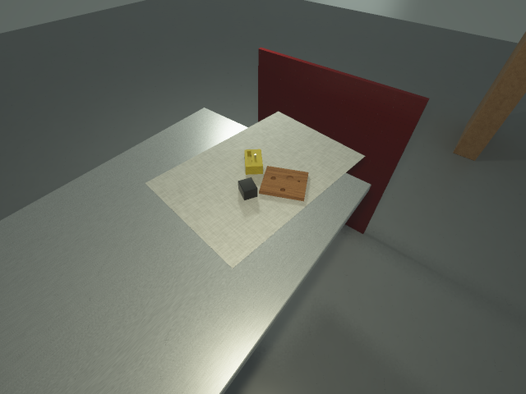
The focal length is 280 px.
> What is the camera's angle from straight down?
43°.
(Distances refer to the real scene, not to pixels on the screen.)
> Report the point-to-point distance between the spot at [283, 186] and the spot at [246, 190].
0.112 m.
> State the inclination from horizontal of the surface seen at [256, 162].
3°.
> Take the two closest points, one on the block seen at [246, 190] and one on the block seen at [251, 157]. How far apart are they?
0.047 m.
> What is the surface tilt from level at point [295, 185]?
1°.
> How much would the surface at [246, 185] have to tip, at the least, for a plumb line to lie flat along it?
90°.
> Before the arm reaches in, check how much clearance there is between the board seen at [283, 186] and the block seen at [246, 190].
0.008 m.
